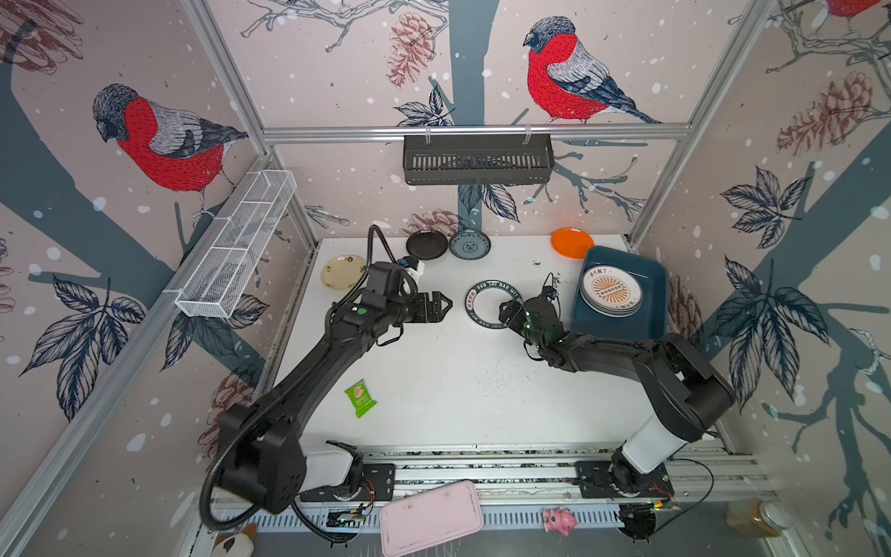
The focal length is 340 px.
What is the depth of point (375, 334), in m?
0.583
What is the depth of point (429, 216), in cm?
120.0
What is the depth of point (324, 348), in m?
0.512
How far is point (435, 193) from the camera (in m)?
1.135
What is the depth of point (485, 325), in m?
0.987
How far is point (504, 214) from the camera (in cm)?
120.7
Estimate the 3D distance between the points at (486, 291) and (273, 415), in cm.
73.5
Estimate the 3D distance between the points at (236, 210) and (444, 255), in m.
0.617
